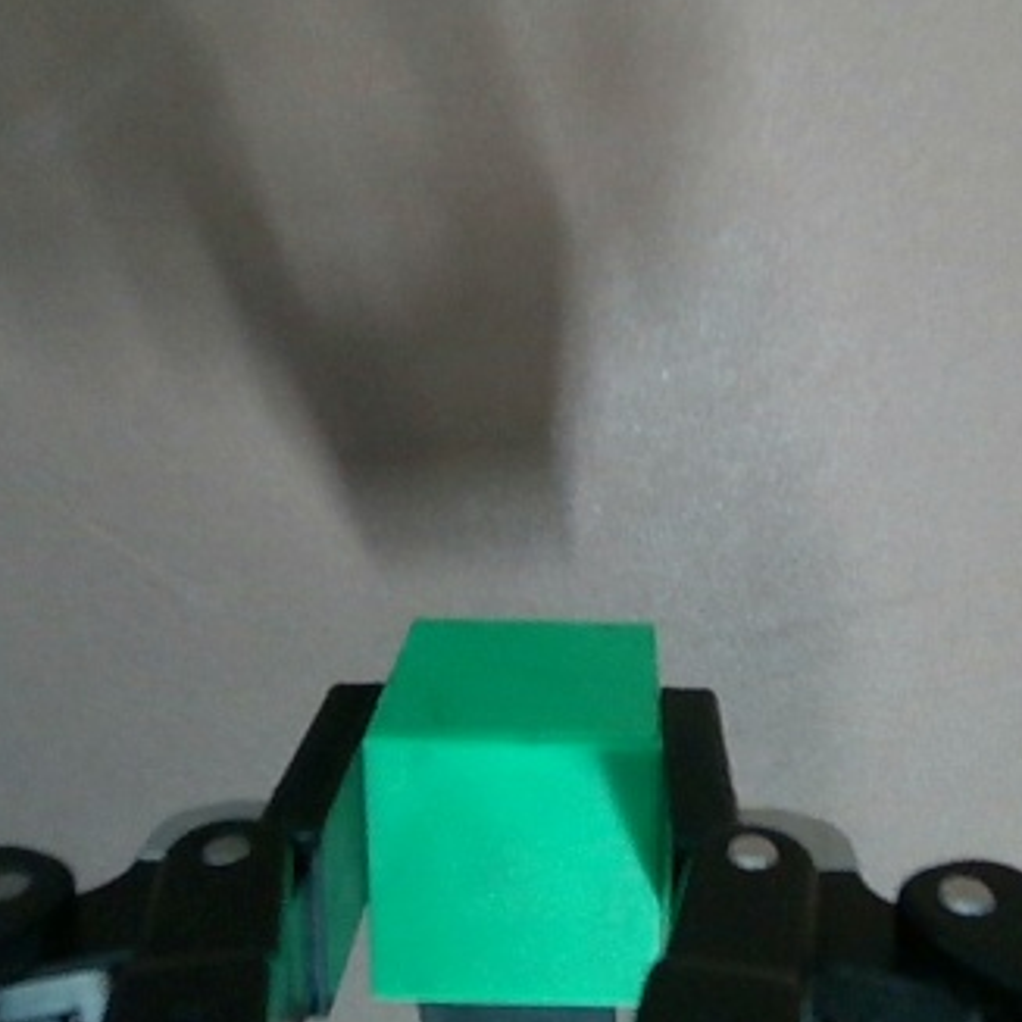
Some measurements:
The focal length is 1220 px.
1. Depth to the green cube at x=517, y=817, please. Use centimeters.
Around 13.4 cm.
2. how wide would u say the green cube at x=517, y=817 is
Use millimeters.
I'd put it at 33 mm.
